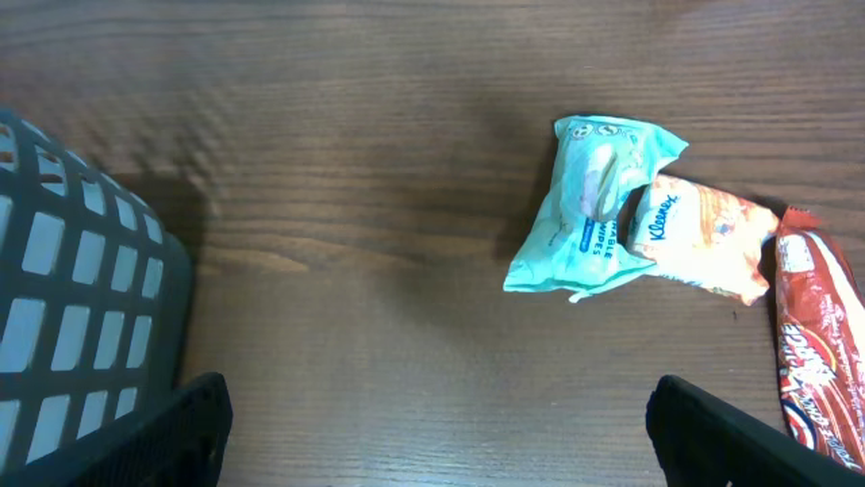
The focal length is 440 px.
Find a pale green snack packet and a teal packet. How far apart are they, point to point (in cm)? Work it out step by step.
Pale green snack packet: at (614, 154), depth ≈ 24.0 cm
Teal packet: at (572, 257), depth ≈ 22.6 cm
Offset across the image ≈ 6.2 cm
Depth offset = 24.0 − 22.6 = 1.4 cm
Distance = √(offset across the image² + depth offset²) = √(6.2² + 1.4²) = 6.4 cm
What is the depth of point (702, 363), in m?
0.25
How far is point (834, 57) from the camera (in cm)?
28.5
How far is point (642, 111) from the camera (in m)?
0.29
